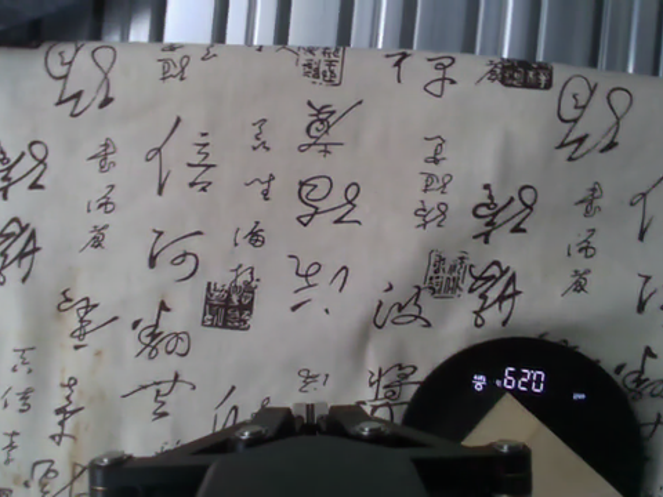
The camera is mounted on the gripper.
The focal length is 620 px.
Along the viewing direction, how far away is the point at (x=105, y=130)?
38.8 cm
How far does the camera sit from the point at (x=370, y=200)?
38.5 cm
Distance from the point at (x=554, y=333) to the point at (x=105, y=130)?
30.6 cm
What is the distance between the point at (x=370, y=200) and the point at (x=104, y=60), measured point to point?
18.3 cm
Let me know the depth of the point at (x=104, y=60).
37.7 cm
